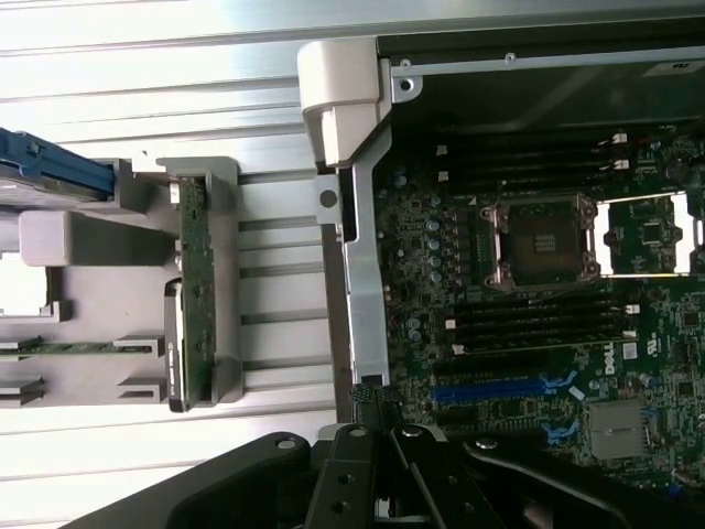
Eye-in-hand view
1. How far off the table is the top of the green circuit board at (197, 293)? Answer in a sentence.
Its top is 80 mm up.
